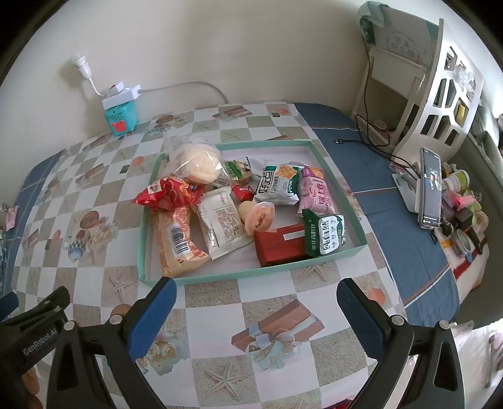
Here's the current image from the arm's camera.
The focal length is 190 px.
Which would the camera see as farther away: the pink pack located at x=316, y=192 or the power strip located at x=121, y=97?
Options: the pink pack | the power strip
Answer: the power strip
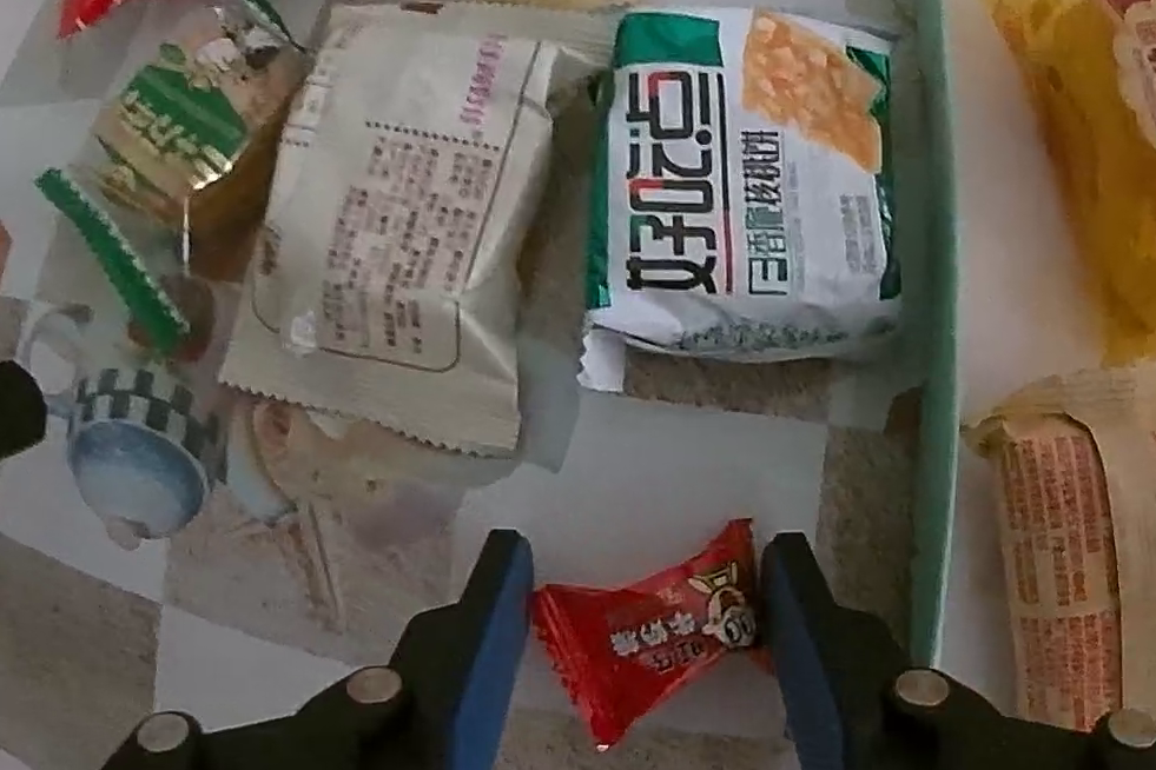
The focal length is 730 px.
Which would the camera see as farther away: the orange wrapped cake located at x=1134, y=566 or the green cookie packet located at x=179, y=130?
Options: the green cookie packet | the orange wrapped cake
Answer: the green cookie packet
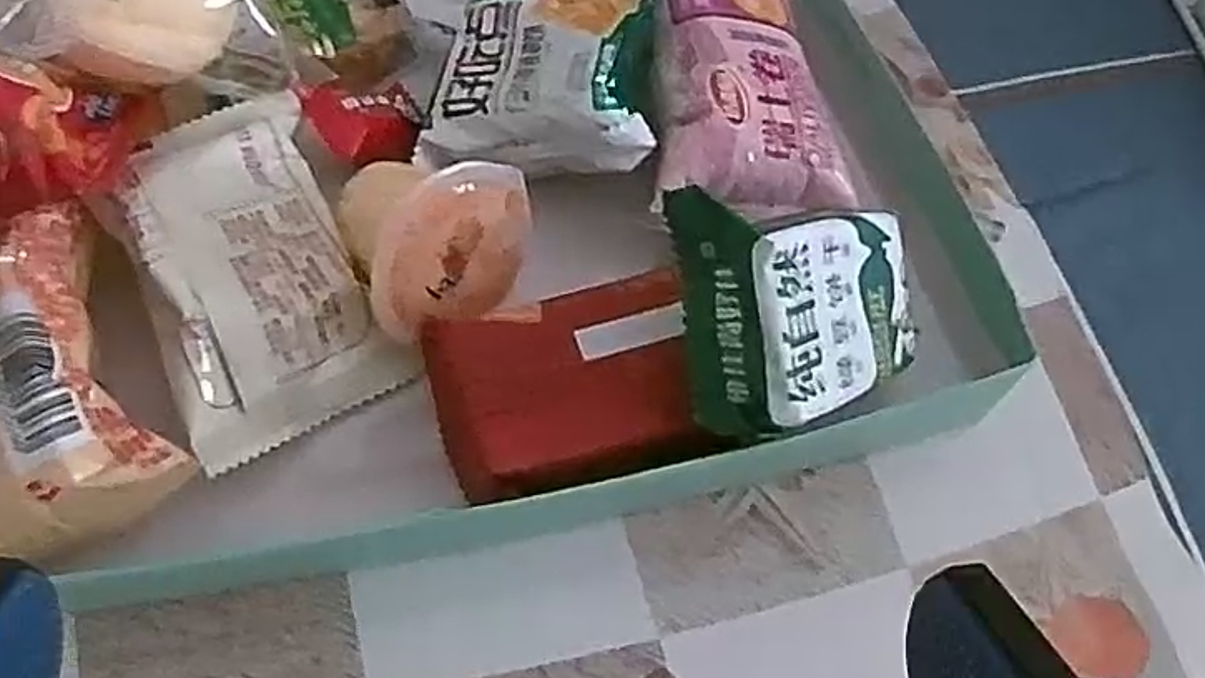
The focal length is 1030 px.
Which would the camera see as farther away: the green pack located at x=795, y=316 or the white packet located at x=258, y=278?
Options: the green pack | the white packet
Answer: the white packet
